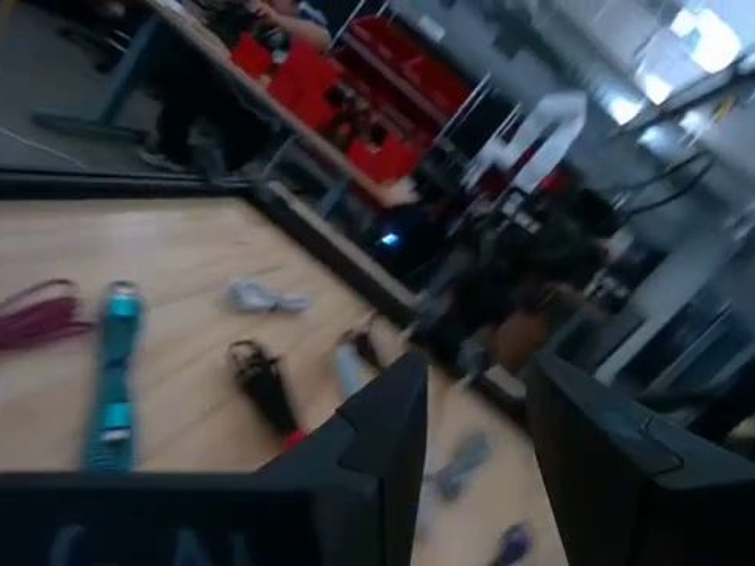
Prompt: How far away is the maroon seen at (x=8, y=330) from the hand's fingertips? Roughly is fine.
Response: 30 cm.

